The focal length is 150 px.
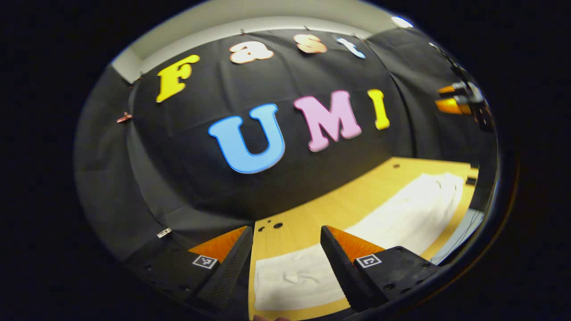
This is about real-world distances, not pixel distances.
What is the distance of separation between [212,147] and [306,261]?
0.615m

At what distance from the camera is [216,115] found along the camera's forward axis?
52.5 cm

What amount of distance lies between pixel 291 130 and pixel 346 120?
306mm

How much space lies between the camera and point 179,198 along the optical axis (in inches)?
21.60

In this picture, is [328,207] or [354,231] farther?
[328,207]

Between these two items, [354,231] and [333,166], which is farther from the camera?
[333,166]

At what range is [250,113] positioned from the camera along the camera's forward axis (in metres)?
0.562

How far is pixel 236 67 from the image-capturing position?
1.666ft

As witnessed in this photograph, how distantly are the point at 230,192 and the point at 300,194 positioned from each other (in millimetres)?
365

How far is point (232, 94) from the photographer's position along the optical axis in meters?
0.524

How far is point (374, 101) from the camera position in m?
0.696

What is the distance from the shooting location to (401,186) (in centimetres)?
53.2

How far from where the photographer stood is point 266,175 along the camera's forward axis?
673 millimetres

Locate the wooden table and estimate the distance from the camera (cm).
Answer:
(321,214), 65.1 cm

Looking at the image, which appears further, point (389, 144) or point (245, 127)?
point (389, 144)

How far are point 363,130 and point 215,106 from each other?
30.78 inches

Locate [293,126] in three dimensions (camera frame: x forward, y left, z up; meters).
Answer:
(0.632, -0.036, 0.185)

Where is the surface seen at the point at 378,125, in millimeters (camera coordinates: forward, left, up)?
(726, -584, 262)
